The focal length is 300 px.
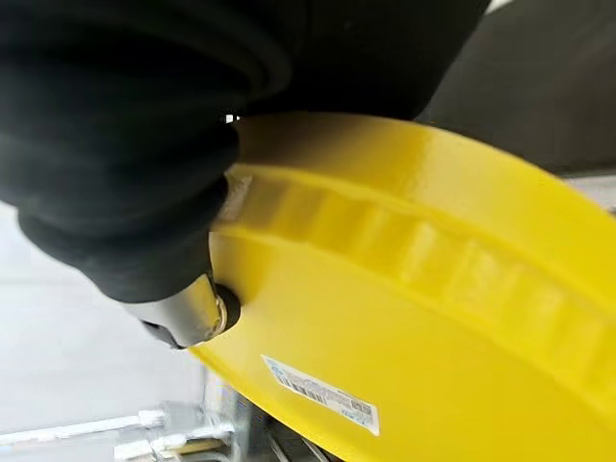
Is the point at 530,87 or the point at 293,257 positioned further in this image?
the point at 530,87

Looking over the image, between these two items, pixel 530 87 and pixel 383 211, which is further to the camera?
pixel 530 87

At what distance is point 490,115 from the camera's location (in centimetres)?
14.3

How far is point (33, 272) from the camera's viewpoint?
0.286 metres

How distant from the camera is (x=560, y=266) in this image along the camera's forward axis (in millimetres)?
55

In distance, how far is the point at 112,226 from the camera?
59mm

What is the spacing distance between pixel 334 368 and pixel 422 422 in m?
0.054

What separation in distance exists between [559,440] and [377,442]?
0.331 feet

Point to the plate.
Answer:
[405,317]

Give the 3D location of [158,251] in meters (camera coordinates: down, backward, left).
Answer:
(0.001, -0.067, 0.030)

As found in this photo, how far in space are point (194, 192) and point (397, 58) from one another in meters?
0.053

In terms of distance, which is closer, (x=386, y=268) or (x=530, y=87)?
(x=386, y=268)

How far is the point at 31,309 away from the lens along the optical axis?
0.288m

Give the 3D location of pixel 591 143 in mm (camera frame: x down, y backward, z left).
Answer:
(-42, -120, -119)

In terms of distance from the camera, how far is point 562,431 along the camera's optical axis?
0.321 feet

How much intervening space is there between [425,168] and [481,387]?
0.093 m

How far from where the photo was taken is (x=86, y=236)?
2.37 inches

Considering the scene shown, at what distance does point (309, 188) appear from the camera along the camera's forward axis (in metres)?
0.075
